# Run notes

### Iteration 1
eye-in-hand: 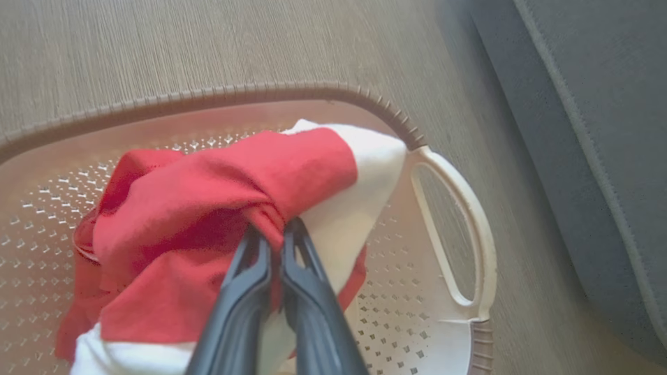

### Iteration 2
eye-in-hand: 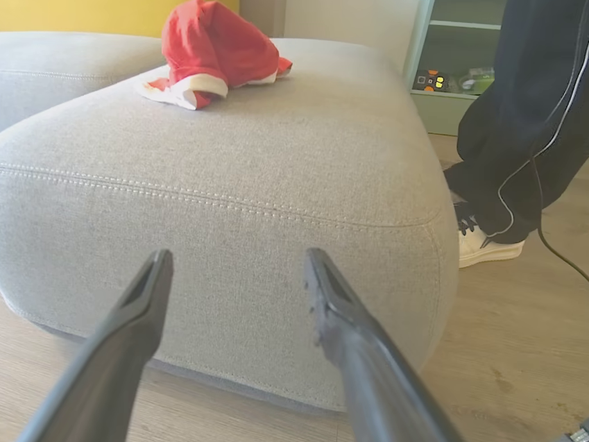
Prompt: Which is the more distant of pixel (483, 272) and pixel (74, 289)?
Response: Pixel (483, 272)

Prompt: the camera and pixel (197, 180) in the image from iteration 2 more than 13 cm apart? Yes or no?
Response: Yes

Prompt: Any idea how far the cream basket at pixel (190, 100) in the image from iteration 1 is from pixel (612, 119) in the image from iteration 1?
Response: 35.3 cm

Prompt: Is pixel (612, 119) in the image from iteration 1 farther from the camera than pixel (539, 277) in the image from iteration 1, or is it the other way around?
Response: Pixel (539, 277) in the image from iteration 1

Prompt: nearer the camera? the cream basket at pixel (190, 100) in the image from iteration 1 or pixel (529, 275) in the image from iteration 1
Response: The cream basket at pixel (190, 100) in the image from iteration 1

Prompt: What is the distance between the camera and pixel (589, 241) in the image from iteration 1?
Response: 38.1 cm

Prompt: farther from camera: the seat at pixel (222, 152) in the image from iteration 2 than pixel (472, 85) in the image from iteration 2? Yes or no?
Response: No

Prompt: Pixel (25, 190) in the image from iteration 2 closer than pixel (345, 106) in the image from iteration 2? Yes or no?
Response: Yes

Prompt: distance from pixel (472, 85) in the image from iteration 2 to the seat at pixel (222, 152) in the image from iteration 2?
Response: 143.6 cm

